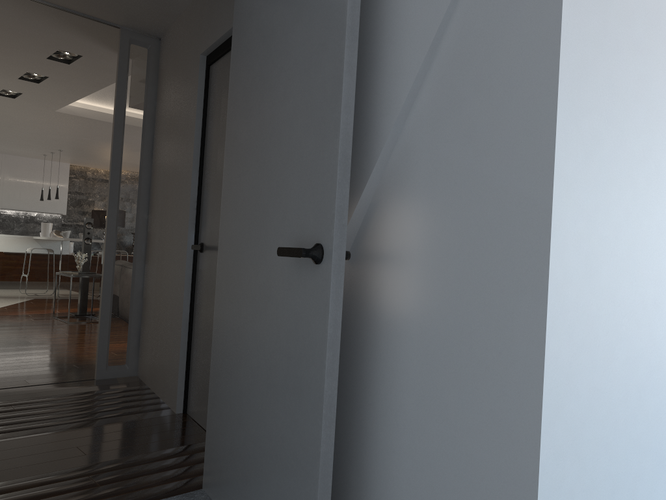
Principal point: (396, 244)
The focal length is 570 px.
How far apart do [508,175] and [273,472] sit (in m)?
1.17

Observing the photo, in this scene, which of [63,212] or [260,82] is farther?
[63,212]

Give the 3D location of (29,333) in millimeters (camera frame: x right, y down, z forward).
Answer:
(-3727, 901, 5819)

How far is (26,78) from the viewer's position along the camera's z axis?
5.62 metres

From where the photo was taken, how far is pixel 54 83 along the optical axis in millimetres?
5637

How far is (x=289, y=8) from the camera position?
6.19 ft

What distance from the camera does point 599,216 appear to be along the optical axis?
4.16ft

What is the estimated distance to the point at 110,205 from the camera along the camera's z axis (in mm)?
4043

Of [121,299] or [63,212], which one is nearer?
[121,299]

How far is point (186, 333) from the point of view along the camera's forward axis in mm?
3334

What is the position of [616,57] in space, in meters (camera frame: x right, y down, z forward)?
(0.50, -0.42, 1.30)

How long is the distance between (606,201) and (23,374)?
428cm

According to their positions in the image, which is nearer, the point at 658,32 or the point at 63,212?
the point at 658,32

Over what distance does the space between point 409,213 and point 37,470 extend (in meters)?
2.01

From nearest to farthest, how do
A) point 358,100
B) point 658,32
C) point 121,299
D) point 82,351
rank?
point 658,32 → point 358,100 → point 121,299 → point 82,351

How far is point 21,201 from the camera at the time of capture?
1089 cm

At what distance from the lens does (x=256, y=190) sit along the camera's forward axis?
6.62ft

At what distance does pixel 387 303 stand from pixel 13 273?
11325mm

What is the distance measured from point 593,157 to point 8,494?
2368 mm

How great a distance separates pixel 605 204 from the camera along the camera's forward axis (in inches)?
50.4

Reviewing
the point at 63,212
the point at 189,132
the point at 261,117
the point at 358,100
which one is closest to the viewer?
the point at 358,100

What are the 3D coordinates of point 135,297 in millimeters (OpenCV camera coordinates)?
(-1902, 386, 4180)

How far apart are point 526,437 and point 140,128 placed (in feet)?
12.8
